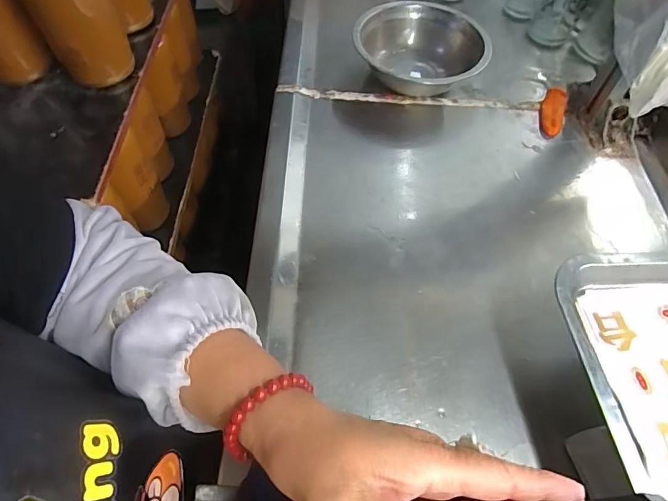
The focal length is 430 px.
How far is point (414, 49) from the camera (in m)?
0.517
